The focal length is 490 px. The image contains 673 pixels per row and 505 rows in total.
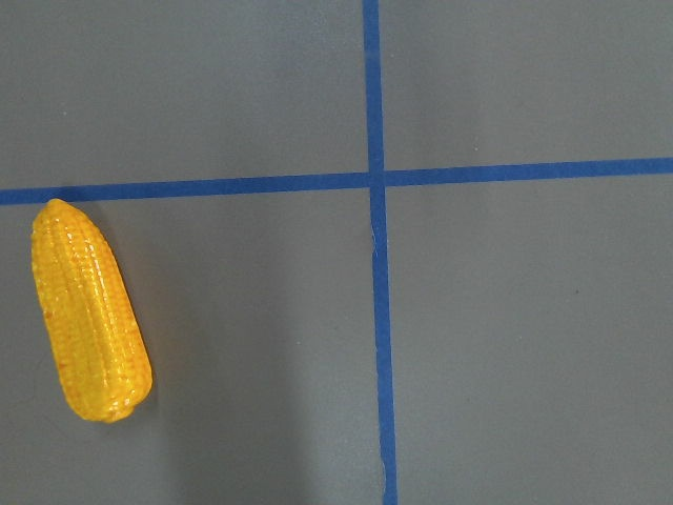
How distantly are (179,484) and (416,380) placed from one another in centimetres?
17.2

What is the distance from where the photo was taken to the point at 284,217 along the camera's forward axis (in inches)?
12.31

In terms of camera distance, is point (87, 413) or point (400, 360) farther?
point (400, 360)

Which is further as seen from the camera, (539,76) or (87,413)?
(539,76)

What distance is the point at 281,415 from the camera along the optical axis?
0.32 m

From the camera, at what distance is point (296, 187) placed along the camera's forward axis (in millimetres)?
312

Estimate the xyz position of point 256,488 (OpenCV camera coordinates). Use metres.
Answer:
(-0.054, 0.158, 0.322)

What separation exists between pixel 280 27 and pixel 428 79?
0.10 m

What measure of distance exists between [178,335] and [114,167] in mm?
116

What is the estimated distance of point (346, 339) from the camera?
31.6cm

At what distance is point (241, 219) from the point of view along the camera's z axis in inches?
12.32

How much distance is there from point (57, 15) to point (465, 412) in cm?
36.7

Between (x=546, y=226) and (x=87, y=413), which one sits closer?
(x=87, y=413)

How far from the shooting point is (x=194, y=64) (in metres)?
0.31

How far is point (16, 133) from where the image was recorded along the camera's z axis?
31.1 cm

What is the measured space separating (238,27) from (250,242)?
0.447ft

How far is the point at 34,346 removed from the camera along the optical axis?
31.8 centimetres

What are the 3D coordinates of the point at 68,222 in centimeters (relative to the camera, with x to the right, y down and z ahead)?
(-15.7, -1.7, 28.4)

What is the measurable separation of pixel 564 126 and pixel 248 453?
294mm

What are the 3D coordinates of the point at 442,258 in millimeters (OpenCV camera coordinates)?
(68, 5, 313)

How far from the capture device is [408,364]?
317mm
